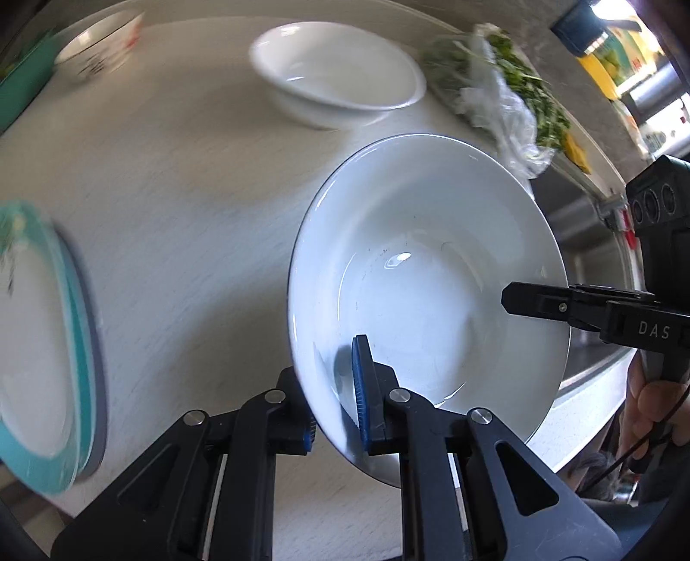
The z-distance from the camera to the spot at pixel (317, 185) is 0.181 m.
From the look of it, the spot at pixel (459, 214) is 0.133 m from the camera.
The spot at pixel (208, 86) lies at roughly 0.175 m from the camera.
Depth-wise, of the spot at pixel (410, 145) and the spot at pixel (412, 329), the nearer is the spot at pixel (410, 145).
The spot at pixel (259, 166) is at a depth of 0.173 m.
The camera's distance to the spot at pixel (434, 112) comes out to 0.233 m.
